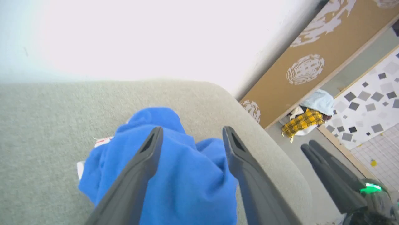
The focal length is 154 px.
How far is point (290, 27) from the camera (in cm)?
74.8
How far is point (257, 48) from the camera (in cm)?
74.0
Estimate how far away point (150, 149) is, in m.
0.082
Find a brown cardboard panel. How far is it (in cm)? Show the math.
Pixel: (314, 63)
Edge pixels: (302, 33), (334, 70)
Size in the image = sqrt((334 - 302)**2 + (70 - 33)**2) = 49 px
Real size ~ 23.4 cm
Depth = focal length * real size / size in the image = 154 * 23.4 / 49 = 73.5 cm
